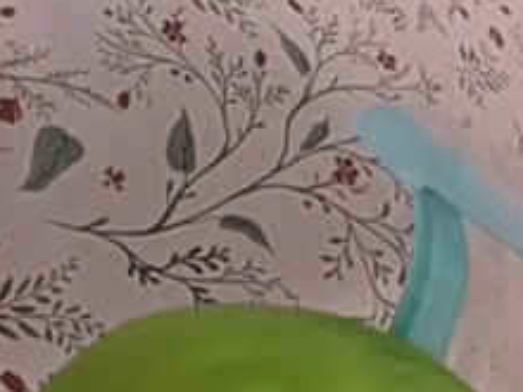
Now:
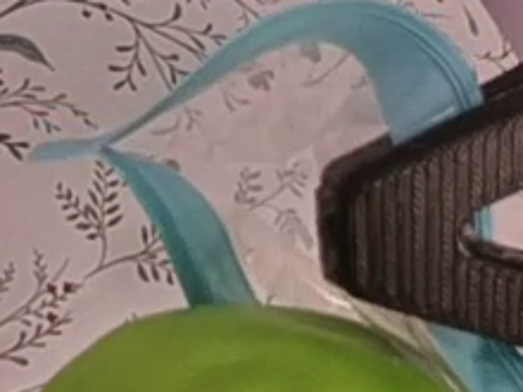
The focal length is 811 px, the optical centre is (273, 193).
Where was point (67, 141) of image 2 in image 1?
hidden
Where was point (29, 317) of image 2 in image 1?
out of view
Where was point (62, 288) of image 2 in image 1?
out of view
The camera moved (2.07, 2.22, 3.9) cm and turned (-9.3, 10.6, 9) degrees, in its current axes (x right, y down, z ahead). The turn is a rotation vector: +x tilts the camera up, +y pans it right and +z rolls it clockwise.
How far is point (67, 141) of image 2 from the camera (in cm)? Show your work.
In image 1: hidden, so can't triangulate
Estimated depth ≈ 29.3 cm
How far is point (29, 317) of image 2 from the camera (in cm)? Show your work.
In image 1: out of view, so can't triangulate
Estimated depth ≈ 25.5 cm
